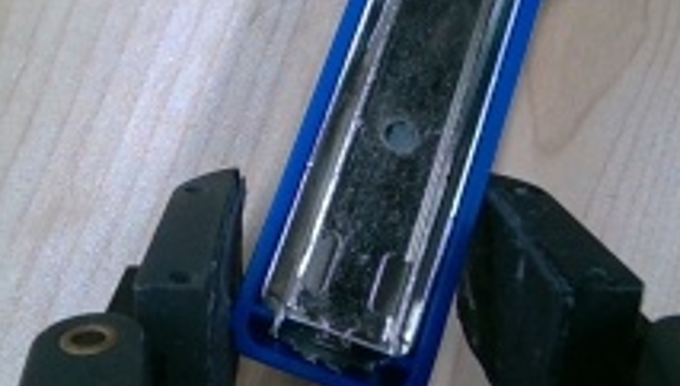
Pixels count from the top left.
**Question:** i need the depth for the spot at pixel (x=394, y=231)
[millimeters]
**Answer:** about 82 millimeters

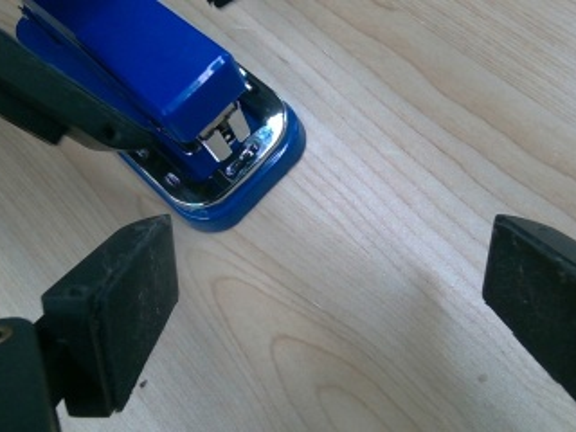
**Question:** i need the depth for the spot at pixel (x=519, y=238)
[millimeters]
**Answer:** about 81 millimeters

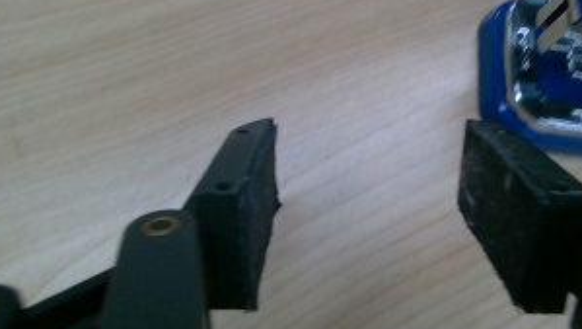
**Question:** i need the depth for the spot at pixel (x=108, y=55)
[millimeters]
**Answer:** about 152 millimeters

